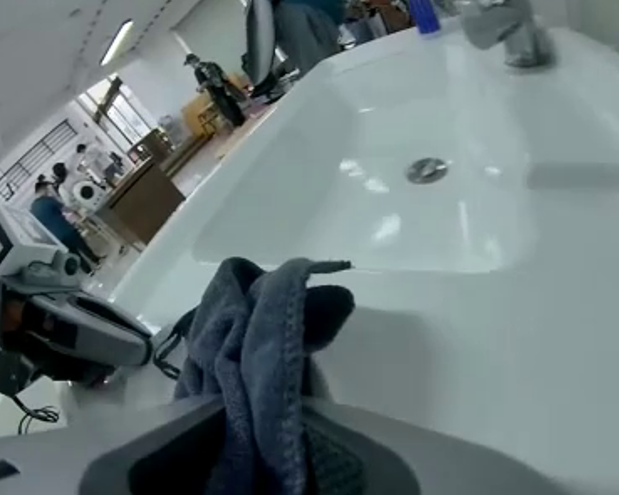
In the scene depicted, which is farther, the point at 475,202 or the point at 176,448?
the point at 475,202

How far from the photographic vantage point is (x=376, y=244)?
37.4 centimetres

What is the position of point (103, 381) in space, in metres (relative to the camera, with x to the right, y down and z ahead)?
(-0.197, 0.132, 0.173)

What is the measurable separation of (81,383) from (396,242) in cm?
42.3

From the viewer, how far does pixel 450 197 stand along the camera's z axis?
360 mm

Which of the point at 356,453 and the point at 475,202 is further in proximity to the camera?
the point at 475,202

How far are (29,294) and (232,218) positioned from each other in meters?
0.284

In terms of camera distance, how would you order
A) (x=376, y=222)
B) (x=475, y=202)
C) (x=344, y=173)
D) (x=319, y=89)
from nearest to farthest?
(x=475, y=202) < (x=376, y=222) < (x=344, y=173) < (x=319, y=89)

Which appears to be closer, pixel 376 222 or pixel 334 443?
pixel 334 443

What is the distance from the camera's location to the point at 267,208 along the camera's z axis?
0.413 m

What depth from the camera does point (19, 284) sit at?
113 millimetres

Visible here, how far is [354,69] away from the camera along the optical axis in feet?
2.123

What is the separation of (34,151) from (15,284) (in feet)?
19.281

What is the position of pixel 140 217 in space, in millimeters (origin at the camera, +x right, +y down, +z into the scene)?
(-1912, -387, 2471)

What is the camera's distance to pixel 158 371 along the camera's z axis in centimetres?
17.0

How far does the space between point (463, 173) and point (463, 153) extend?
0.051 metres

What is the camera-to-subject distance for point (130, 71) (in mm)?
3859

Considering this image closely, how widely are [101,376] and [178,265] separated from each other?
16.6cm

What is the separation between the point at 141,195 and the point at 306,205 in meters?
2.816

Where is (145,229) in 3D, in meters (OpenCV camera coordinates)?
(-1.882, -0.250, 2.526)

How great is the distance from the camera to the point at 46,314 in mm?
121

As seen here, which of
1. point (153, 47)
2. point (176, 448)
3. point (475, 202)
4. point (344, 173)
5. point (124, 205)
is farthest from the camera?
point (153, 47)

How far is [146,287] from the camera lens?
273mm
